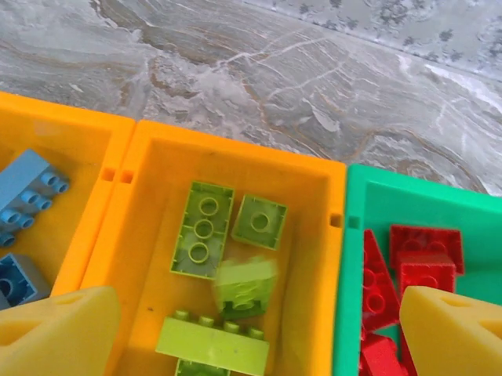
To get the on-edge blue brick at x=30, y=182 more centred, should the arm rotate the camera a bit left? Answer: Yes
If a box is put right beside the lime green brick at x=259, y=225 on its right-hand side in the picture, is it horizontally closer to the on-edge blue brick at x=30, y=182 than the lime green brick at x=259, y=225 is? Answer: No
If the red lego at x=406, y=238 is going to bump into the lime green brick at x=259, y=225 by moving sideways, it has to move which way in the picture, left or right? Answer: Left
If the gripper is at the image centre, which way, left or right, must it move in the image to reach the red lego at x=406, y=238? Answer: Right
